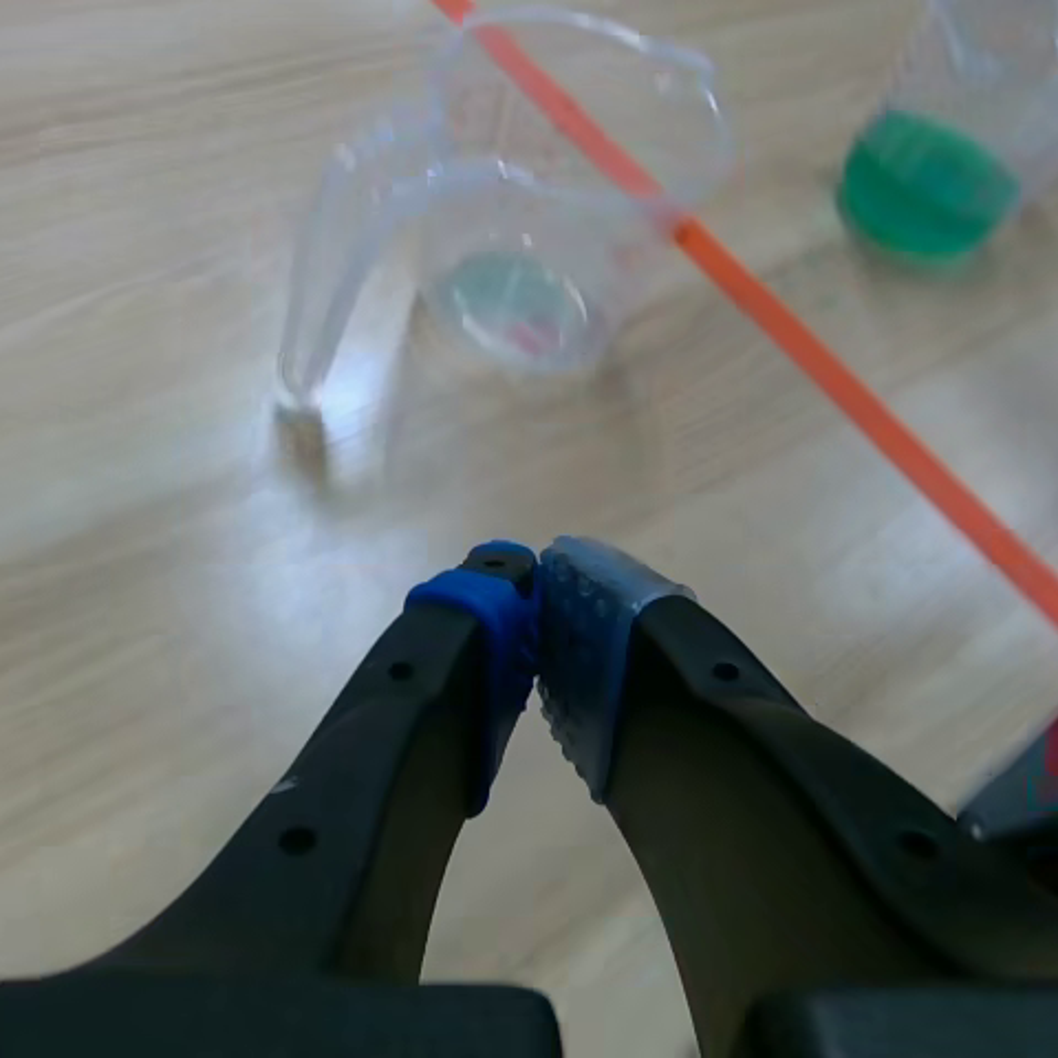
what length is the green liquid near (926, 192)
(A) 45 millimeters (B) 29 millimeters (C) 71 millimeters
C
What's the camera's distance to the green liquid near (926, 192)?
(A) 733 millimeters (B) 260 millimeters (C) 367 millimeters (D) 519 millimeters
C
